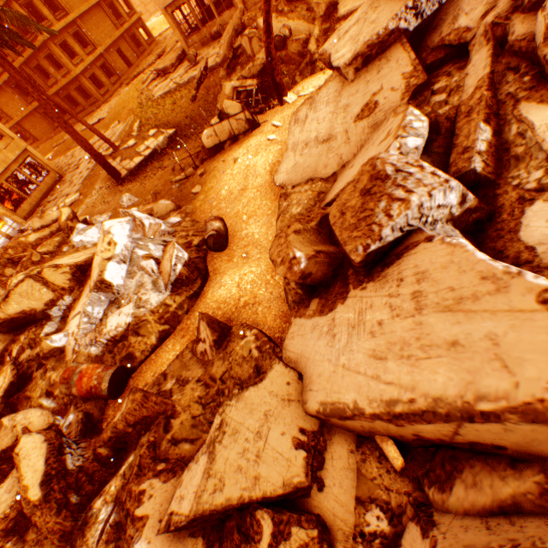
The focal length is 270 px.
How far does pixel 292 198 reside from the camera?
5.73 meters

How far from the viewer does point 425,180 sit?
9.50 ft

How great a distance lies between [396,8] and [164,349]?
7.73m

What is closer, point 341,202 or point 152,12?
point 341,202

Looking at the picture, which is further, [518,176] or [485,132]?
[485,132]

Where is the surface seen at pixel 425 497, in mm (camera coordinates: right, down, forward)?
(1266, 1859, 2283)

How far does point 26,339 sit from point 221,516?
6517mm

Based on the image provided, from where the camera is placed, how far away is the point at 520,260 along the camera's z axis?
305cm

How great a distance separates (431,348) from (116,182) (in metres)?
15.7

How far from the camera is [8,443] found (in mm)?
4434

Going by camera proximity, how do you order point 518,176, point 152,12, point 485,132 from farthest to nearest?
1. point 152,12
2. point 485,132
3. point 518,176

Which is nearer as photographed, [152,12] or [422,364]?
[422,364]

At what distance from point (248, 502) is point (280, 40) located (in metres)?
14.3

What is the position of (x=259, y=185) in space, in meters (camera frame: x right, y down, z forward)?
(-0.37, -2.31, 7.13)

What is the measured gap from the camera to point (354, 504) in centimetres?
255

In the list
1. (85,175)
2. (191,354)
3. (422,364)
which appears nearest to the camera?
(422,364)

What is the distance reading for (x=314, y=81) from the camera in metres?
9.77

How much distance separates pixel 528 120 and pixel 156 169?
43.2 feet

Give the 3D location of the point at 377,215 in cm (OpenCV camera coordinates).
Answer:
(113, -64, 300)

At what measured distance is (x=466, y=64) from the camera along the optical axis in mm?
4500

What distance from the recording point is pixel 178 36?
62.6 ft

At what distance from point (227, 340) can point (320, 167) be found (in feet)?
13.1

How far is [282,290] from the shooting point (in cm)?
530
